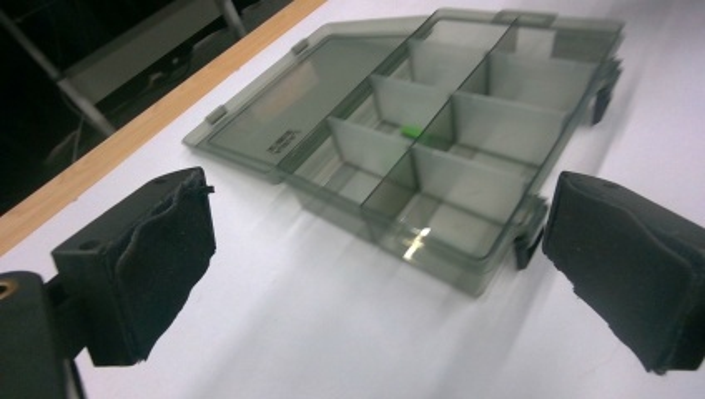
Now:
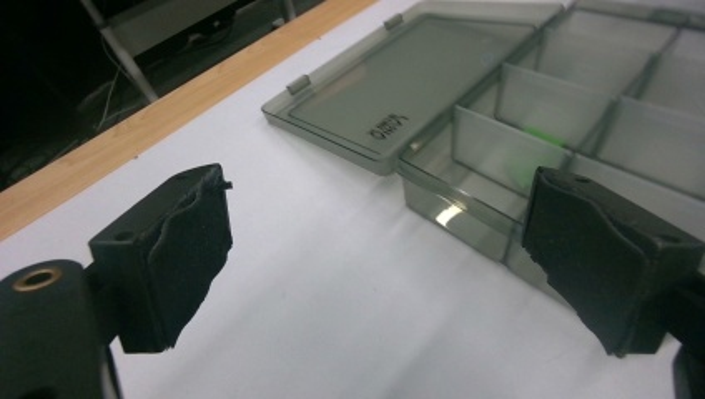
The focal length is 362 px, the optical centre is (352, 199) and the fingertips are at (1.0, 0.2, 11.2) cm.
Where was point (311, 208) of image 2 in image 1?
[224, 221]
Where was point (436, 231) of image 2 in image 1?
[326, 225]
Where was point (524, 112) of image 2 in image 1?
[399, 113]
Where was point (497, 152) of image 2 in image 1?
[370, 151]
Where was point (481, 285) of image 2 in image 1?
[360, 264]
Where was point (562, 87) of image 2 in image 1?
[418, 89]
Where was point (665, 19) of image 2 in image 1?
[504, 20]
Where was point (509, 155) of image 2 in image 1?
[379, 153]
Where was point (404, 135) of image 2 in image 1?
[290, 148]
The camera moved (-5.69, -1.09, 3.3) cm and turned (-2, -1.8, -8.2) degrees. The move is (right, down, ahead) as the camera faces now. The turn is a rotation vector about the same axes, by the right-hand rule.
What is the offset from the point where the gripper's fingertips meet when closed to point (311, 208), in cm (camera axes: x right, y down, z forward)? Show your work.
Match in image 1: (224, 221)
Lens distortion: small
Without the rotation = (224, 221) rotated by (2, 1.8, 8.2) degrees = (236, 191)
Disparity in x = 236 - 311 = -75 px
Pixels from centre = 236 - 352 = -116 px
Depth = (focal length × move right - pixels from centre × move ahead) / disparity = (362 × (-5.69) - (-116) × 3.3) / (-75) = (-2059.78 - (-382.8)) / (-75) = -1676.98 / (-75) = 22.4 cm
Right of the camera = (x - centre x) × depth / focal length = (311 - 352) × 22.4 / 362 = -2.5 cm
Down from the camera = (y - centre y) × depth / focal length = (208 - 199) × 22.4 / 362 = 0.6 cm
Offset = (right, down, depth) - fingertips = (-2.5, 0.6, 22.4) - (1.0, 0.2, 11.2) = (-3.5, 0.4, 11.2) cm
Would closing now pinch that exact spot? no
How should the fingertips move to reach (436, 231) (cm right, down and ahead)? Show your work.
Match in image 1: (326, 225)
Lens distortion: small
Without the rotation = (326, 225) rotated by (2, 1.8, 8.2) degrees = (335, 209)
Disparity in x = 335 - 436 = -101 px
Pixels from centre = 335 - 352 = -17 px
Depth = (focal length × move right - pixels from centre × move ahead) / disparity = (362 × (-5.69) - (-17) × 3.3) / (-101) = (-2059.78 - (-56.1)) / (-101) = -2003.68 / (-101) = 19.8 cm
Right of the camera = (x - centre x) × depth / focal length = (436 - 352) × 19.8 / 362 = 4.6 cm
Down from the camera = (y - centre y) × depth / focal length = (231 - 199) × 19.8 / 362 = 1.8 cm
Offset = (right, down, depth) - fingertips = (4.6, 1.8, 19.8) - (1.0, 0.2, 11.2) = (3.6, 1.6, 8.6) cm
Would closing now pinch that exact spot? no
